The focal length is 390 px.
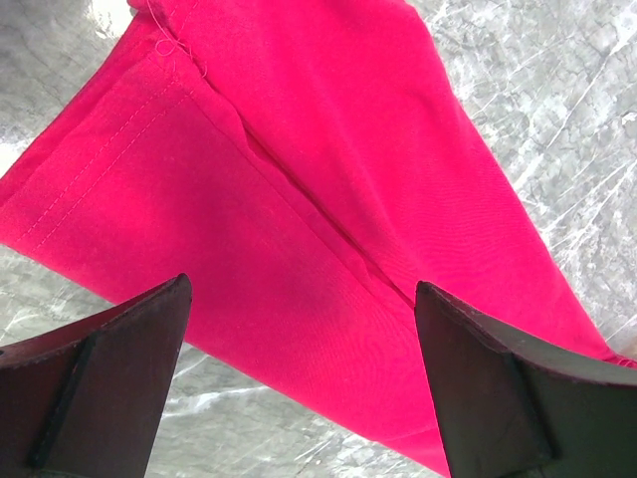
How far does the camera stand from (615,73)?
0.271 meters

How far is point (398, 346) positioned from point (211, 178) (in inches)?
6.96

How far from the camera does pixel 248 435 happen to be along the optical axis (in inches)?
10.45

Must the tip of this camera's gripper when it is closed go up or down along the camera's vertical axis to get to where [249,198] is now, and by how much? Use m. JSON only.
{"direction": "up", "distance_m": 0.039}

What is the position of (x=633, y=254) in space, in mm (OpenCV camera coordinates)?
(303, 12, 369)

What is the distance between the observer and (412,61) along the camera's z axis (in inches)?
7.68

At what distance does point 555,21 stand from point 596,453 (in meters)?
0.267

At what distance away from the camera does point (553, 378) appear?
0.202 ft

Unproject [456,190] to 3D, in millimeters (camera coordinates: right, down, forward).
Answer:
(89, -32, 248)

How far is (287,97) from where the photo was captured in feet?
0.600

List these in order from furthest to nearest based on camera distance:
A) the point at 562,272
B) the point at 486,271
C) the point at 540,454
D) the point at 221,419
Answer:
the point at 562,272, the point at 486,271, the point at 221,419, the point at 540,454

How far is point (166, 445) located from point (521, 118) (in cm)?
31.0

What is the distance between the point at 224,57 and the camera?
165 mm

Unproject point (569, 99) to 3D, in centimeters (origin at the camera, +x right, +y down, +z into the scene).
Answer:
(17.3, -9.8, 26.4)

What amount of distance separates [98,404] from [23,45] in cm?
14.1

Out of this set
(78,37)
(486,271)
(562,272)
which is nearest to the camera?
(78,37)

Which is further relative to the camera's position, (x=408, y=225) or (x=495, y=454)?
(x=408, y=225)

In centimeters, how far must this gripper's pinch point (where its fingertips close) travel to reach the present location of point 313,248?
7.4

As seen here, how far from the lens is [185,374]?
229 mm

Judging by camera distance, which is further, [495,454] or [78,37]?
[78,37]

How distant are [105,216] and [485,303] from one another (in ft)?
0.870

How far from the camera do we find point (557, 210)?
0.992 feet

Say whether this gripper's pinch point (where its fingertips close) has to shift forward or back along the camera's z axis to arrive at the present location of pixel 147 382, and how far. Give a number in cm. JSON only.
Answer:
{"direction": "back", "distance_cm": 3.6}

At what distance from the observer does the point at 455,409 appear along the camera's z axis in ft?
0.346

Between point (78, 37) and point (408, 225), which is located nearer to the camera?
point (78, 37)

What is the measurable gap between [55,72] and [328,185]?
5.08 inches

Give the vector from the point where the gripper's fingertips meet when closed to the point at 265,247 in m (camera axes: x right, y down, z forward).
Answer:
(-0.022, -0.014, 0.062)
